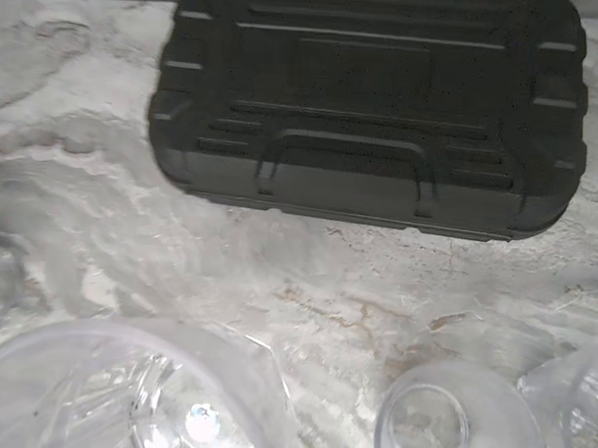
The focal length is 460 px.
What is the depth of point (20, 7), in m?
0.387
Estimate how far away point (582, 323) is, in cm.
28.6
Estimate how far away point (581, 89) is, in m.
0.253
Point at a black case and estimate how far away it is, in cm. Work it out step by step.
Position in the image: (384, 99)
Edges: (160, 66), (581, 120)
Size in the image = sqrt((581 - 160)**2 + (120 - 66)**2) = 424 px
True size ~ 24.2 cm
Distance from the camera = focal length * true size / size in the image = 460 * 24.2 / 424 = 26.3 cm
